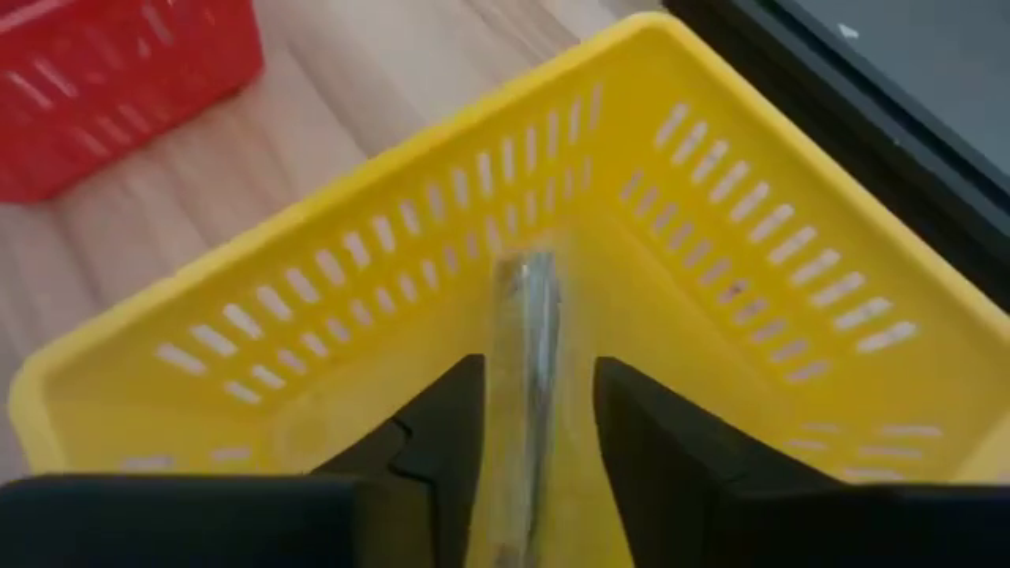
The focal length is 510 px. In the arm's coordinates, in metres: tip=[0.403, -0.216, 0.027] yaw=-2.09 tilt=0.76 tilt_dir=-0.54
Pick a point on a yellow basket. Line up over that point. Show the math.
Yellow basket: pixel (758, 300)
Where the gripper would land: (539, 398)
Gap right in the picture ~ 0.057 m
Gap up in the picture ~ 0.023 m
Picture right, in the arm's axes = (cos(yaw), sin(yaw)) = (cos(-2.09), sin(-2.09)) = (-0.496, -0.868)
Picture up, in the arm's axes = (-sin(yaw), cos(yaw)) = (0.868, -0.496)
Move = gap right * picture right + gap up * picture up = 0.057 * (-0.496, -0.868) + 0.023 * (0.868, -0.496) = (-0.008, -0.061) m
Target = tip + move = (0.403, -0.216) + (-0.008, -0.061) = (0.395, -0.277) m
Distance to move = sqrt((-0.008)**2 + (-0.061)**2) = 0.062 m
Lined up before moving (within 0.02 m)? 0.062 >= 0.02, so no
